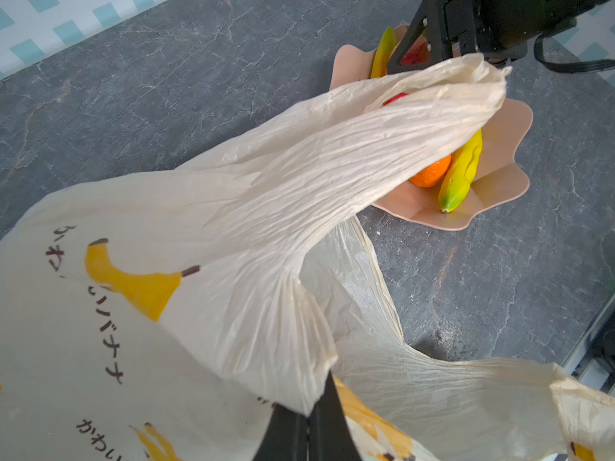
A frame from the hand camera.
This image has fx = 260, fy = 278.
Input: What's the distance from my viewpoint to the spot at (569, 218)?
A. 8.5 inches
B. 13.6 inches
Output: B.
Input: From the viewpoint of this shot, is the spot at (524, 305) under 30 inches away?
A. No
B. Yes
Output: B.
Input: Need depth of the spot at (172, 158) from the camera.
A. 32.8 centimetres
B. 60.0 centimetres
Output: A.
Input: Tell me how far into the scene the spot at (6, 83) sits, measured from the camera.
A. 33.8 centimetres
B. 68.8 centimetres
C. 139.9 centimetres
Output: A.
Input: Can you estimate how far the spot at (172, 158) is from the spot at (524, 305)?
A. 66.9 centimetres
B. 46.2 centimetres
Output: B.
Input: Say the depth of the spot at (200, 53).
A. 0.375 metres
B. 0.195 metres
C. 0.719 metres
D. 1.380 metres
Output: A.
